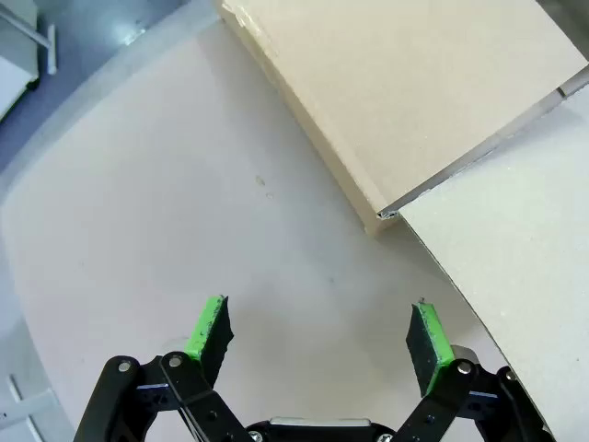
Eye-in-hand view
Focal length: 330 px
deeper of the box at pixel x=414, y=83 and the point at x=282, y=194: The point at x=282, y=194.
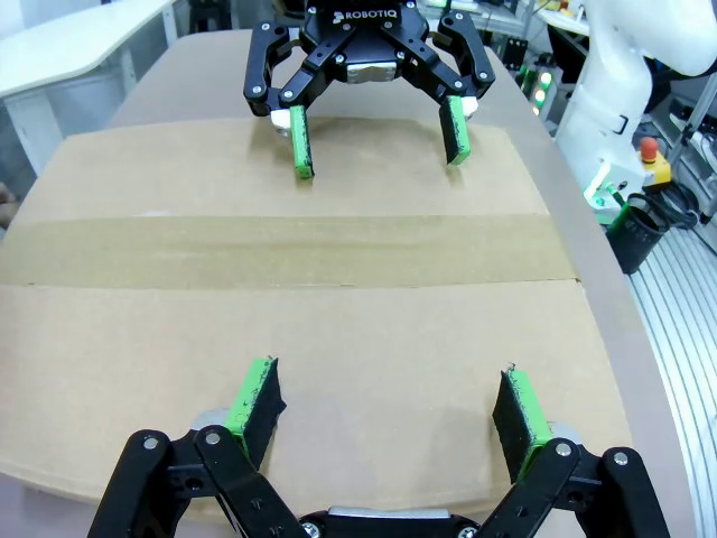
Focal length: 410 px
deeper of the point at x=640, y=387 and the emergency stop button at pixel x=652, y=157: The emergency stop button at pixel x=652, y=157.
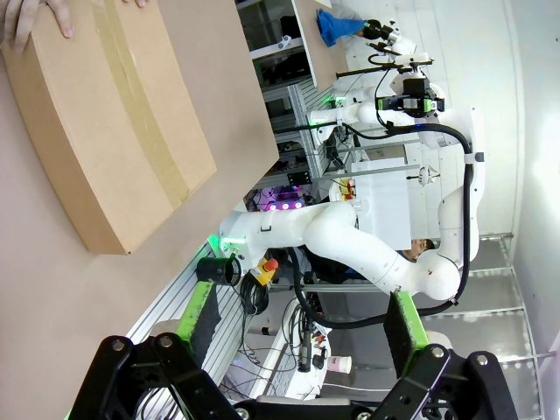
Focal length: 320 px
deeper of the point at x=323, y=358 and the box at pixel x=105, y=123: The point at x=323, y=358.
